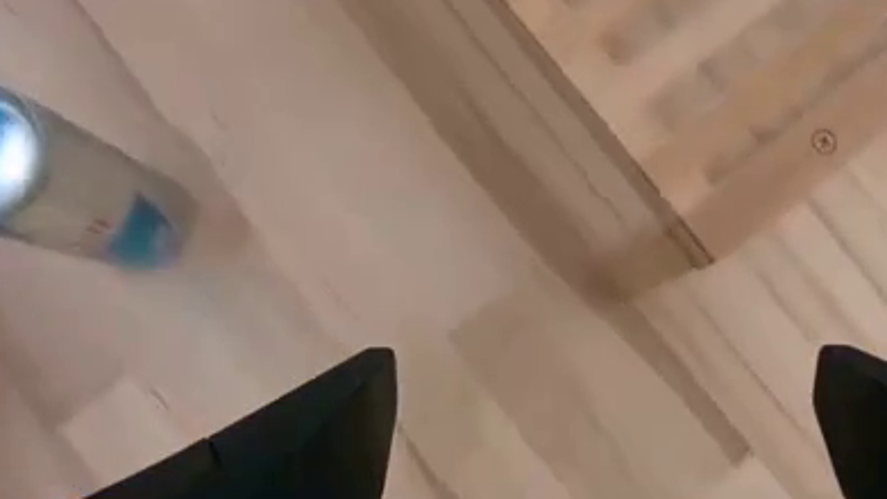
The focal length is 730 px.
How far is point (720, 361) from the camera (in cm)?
39.8
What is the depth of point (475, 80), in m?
0.41
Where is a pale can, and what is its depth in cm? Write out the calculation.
Position in the image: (3, 171)
Edge pixels: (20, 239), (64, 117)
Apparent size = √((64 - 20)² + (239 - 117)²) = 130 px
Actual size ≈ 4.8 cm
Depth = focal length × actual size / apparent size = 730 × 4.8 / 130 = 27.0 cm
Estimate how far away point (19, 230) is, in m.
0.27
